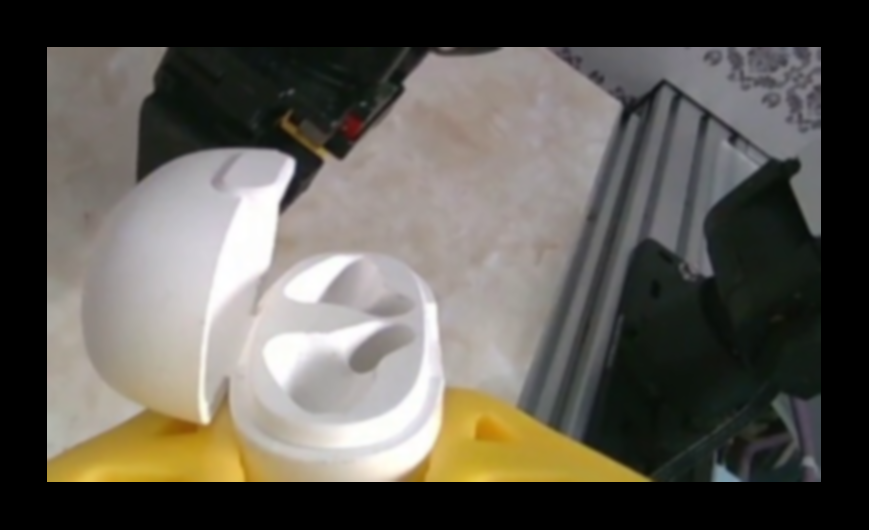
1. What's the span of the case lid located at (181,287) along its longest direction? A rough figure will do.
27 mm
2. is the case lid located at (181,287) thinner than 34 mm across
yep
